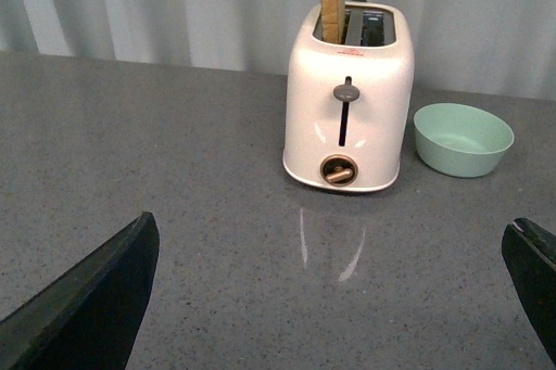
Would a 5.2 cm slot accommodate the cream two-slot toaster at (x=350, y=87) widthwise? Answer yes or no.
no

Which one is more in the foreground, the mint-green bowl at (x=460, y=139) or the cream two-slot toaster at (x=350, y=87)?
the cream two-slot toaster

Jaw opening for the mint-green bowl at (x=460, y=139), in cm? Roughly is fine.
11 cm

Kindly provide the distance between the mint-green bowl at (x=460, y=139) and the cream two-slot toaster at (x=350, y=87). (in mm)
270 mm

